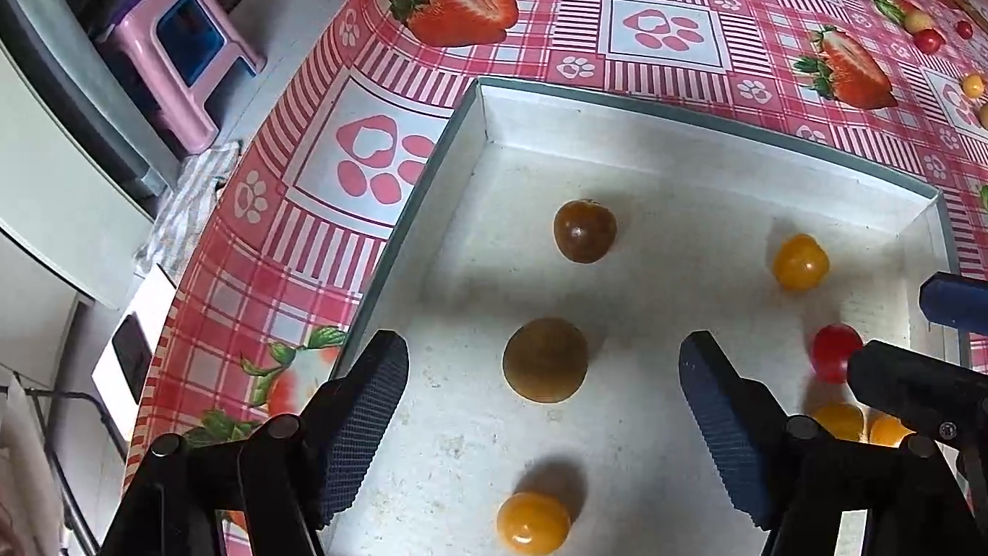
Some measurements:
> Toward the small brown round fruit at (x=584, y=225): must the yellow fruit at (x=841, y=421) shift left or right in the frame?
left
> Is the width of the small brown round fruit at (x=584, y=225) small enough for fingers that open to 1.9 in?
yep
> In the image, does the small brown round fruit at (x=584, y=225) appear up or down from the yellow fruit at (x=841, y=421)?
up
